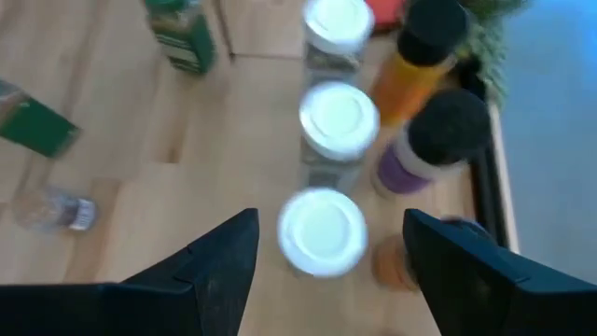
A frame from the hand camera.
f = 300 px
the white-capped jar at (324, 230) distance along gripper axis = 0.9 inches
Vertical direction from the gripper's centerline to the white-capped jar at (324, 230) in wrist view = down
